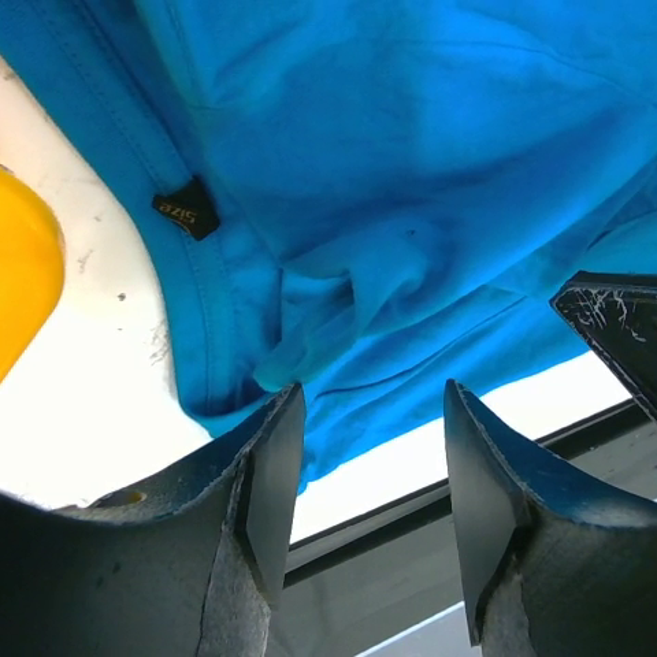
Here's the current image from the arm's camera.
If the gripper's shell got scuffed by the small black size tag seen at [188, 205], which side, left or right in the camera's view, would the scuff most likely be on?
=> left
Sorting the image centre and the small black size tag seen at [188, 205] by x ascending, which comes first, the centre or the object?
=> the object
